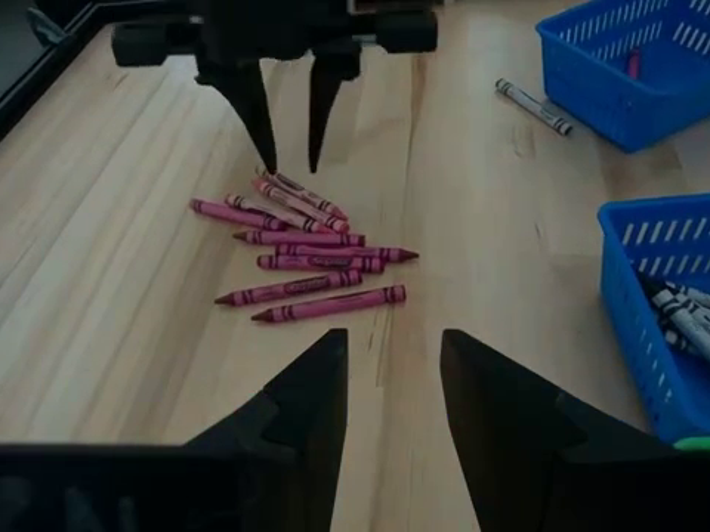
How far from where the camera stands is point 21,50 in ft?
8.29

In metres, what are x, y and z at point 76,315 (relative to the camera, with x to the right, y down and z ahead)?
(-0.179, 0.032, 0.305)

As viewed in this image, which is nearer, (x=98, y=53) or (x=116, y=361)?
(x=116, y=361)

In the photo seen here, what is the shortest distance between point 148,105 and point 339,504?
1.313ft

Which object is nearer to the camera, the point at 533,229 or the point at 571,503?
the point at 571,503

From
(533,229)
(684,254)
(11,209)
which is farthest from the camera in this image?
(11,209)

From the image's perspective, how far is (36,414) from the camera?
264 millimetres

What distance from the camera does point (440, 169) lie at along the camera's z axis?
1.136 ft

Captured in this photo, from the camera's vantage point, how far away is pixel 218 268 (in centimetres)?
31.5

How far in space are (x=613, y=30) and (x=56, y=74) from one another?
0.54 meters

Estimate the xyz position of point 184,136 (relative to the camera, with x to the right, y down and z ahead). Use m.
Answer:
(-0.148, -0.112, 0.415)

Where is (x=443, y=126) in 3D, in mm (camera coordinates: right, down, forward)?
(69, -109, 376)

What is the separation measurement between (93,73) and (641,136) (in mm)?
521

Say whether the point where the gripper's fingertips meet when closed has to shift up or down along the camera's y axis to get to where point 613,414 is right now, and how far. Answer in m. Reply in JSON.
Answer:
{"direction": "down", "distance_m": 0.051}

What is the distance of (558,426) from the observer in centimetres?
6.3

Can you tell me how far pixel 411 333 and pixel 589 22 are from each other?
283 mm

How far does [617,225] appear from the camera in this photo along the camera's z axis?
0.777 ft

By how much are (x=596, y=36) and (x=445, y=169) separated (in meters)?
0.17

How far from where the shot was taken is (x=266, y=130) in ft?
1.00

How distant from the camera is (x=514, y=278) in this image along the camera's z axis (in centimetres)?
28.1

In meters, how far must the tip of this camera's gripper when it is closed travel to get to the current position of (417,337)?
0.16

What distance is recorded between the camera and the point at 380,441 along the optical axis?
0.23 m

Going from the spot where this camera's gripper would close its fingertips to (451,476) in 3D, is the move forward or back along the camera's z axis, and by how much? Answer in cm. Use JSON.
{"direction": "forward", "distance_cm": 10.9}

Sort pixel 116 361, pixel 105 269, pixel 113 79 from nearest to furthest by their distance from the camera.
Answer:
pixel 116 361
pixel 105 269
pixel 113 79

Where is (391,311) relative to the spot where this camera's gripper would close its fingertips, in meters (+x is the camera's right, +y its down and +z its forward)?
(0.011, 0.006, 0.169)

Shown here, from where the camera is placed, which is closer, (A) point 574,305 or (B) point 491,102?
(A) point 574,305

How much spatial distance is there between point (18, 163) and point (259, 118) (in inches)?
10.70
